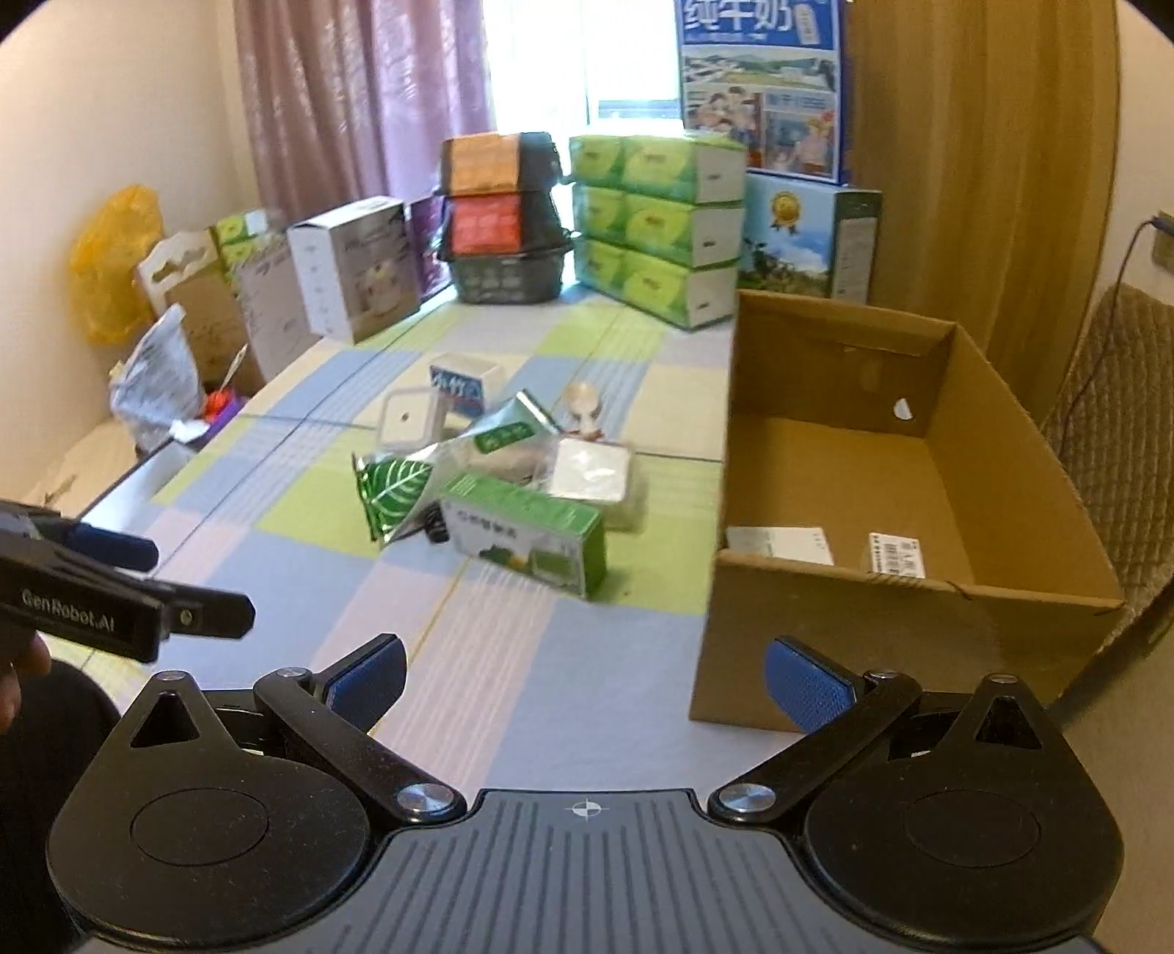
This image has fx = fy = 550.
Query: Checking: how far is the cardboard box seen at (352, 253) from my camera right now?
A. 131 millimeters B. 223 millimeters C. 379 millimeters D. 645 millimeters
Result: D. 645 millimeters
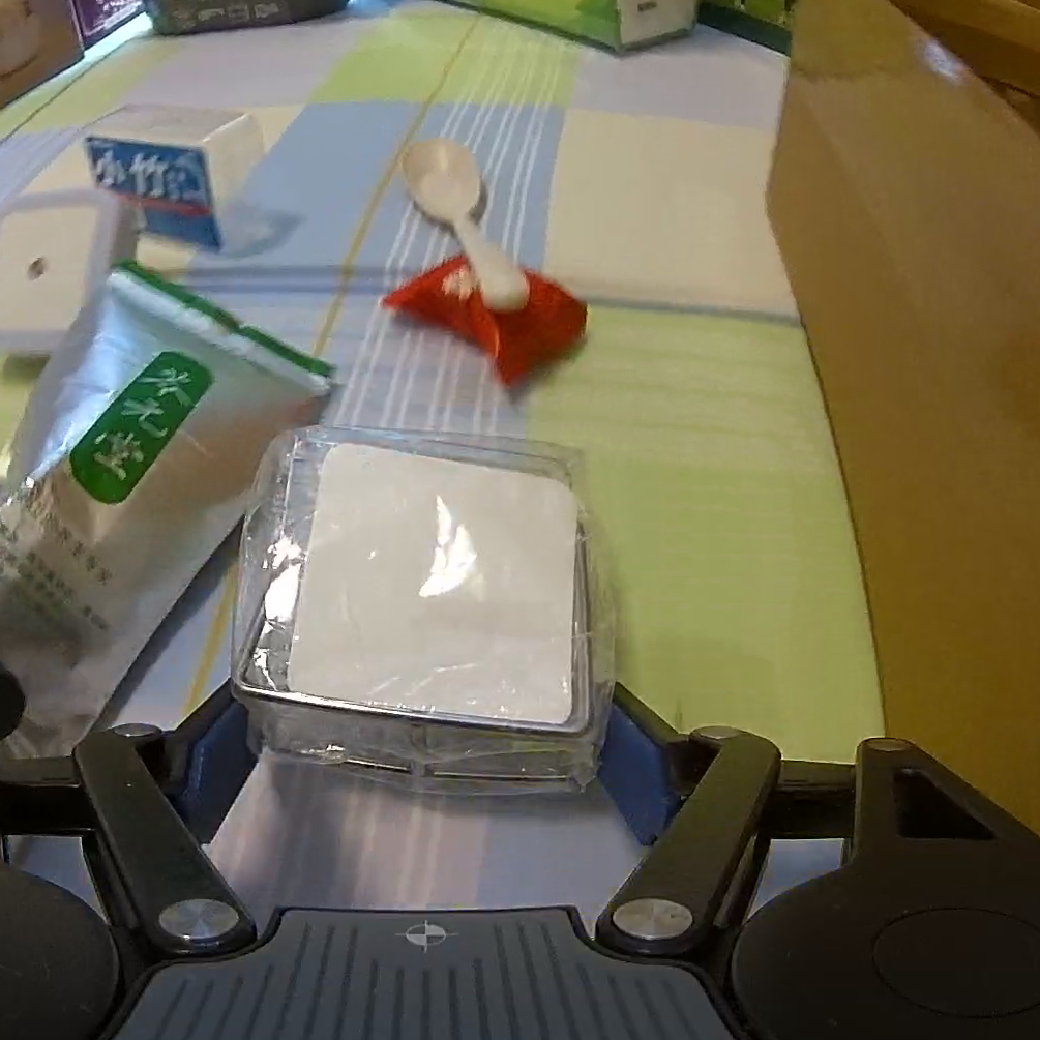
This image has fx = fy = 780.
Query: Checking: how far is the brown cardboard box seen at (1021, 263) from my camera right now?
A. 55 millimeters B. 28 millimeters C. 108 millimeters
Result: C. 108 millimeters
